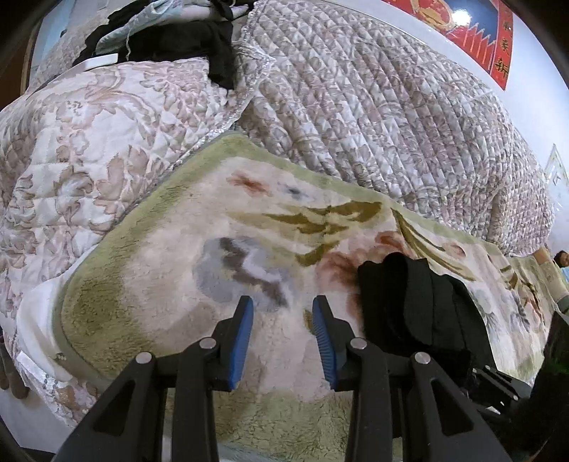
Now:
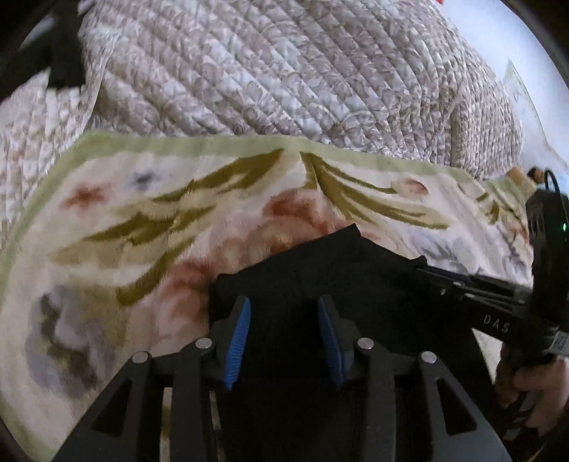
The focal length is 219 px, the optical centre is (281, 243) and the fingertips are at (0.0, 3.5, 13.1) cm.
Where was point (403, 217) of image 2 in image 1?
[448, 267]
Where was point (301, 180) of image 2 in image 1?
[394, 227]
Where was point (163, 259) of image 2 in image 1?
[321, 247]
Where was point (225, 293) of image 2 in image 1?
[373, 271]
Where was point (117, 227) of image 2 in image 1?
[287, 217]
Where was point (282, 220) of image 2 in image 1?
[388, 247]
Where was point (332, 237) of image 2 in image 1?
[417, 261]
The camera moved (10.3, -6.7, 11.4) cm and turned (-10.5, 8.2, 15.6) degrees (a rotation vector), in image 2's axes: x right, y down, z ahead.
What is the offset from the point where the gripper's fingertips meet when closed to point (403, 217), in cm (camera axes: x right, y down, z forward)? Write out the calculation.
Same point in image 1: (448, 267)
Lens distortion: too large to triangulate
Estimated depth: about 25.8 cm
Right of the camera: about 16.3 cm
Down from the camera: about -3.5 cm
Offset = (right, down, depth) - fingertips = (16.3, -3.5, 25.8) - (0.0, 3.5, 13.1) = (16.3, -7.0, 12.7) cm
Would closing now pinch that exact spot? no
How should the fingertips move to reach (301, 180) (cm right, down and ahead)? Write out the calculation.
Same point in image 1: (394, 227)
Lens distortion: too large to triangulate
Estimated depth: about 24.9 cm
Right of the camera: about 2.3 cm
Down from the camera: about -7.4 cm
Offset = (right, down, depth) - fingertips = (2.3, -7.4, 24.9) - (0.0, 3.5, 13.1) = (2.3, -10.9, 11.8) cm
Would closing now pinch that exact spot? no
